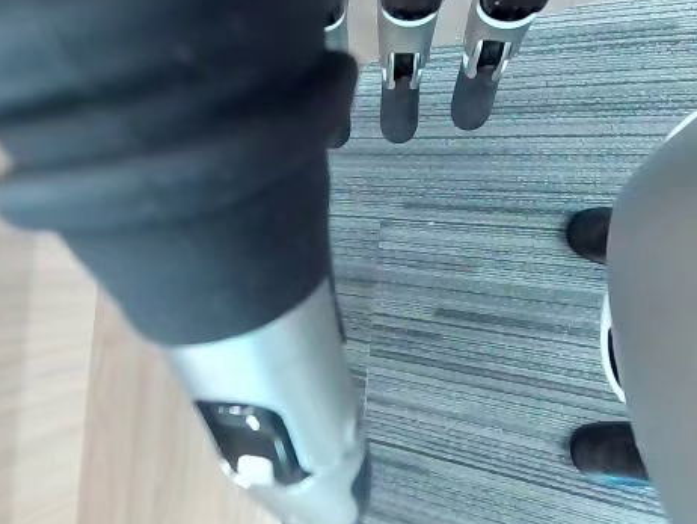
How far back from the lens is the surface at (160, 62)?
4.2 centimeters
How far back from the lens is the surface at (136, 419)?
74.9 centimeters
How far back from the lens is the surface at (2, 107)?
4.4 centimeters
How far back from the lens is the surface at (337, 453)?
7.0 centimeters
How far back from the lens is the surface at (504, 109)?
60.5 centimeters
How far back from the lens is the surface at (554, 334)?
58.3 centimeters
